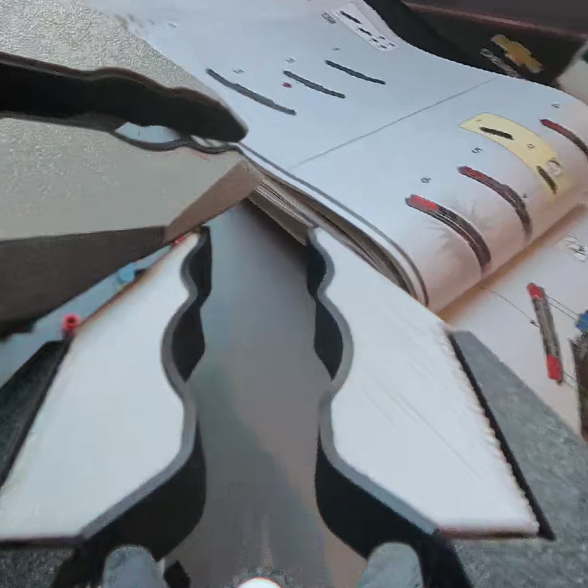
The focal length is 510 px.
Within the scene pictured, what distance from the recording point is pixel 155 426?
0.248 ft

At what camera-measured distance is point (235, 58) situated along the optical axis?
29.3 cm

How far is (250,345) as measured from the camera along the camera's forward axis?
0.215 meters

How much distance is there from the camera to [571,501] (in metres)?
0.070

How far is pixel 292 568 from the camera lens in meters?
0.177
